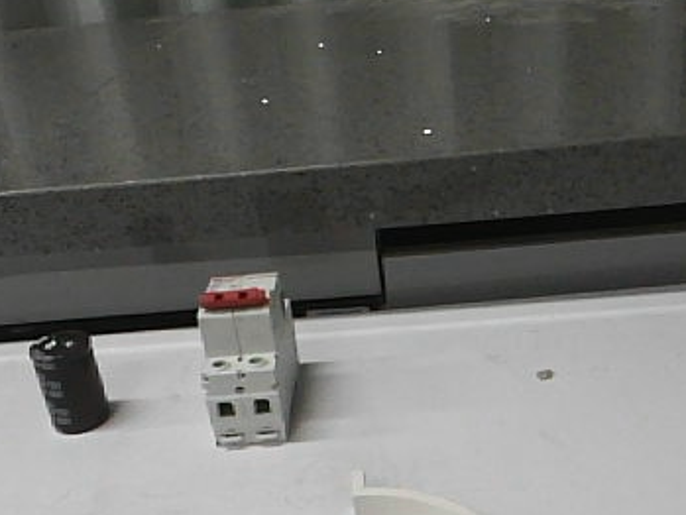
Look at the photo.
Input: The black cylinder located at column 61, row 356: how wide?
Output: about 2.8 cm
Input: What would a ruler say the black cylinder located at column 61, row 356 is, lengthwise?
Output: about 5.2 cm
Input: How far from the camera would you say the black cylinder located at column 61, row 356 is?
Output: about 48.4 cm
